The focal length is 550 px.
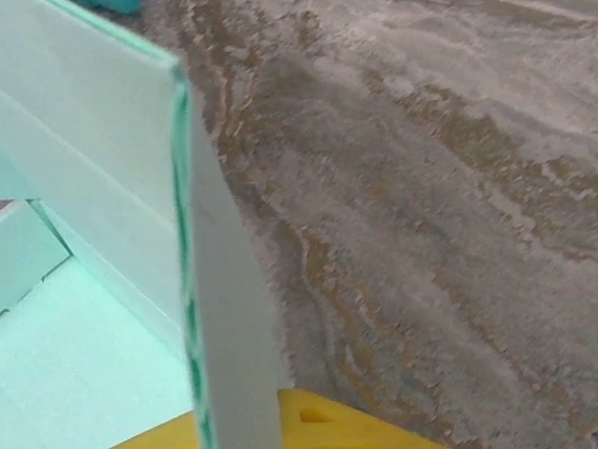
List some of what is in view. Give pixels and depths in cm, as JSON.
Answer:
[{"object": "box", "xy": [81, 98], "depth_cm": 7.4}]

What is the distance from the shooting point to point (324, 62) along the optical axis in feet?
0.968

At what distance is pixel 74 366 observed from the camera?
0.207 meters

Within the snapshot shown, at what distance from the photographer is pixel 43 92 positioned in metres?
0.086

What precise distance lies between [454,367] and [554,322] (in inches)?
1.63

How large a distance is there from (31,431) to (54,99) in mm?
156

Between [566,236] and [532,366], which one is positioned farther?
[566,236]

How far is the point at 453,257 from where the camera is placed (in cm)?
22.8

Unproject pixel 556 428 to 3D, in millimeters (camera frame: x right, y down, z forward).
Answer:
(86, 68, 191)

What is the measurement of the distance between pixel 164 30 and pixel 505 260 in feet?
0.765

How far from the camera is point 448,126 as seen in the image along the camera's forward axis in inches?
10.35

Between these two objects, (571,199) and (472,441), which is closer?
(472,441)

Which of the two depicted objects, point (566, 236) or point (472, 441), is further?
point (566, 236)

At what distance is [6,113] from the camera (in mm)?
120

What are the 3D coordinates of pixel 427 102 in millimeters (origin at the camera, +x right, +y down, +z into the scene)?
(63, -60, 272)

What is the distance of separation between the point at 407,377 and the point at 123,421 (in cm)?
10.4

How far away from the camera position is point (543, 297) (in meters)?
0.215

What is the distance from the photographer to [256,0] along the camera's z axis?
331mm
